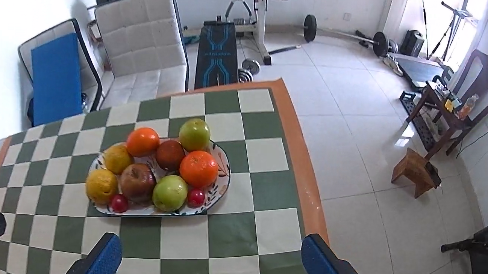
- Which border of the image, right or left, is nearer to the green apple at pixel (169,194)?
- Left
- Suppose the green apple gets nudged to the right in the picture; would it end up more centred?
- Yes
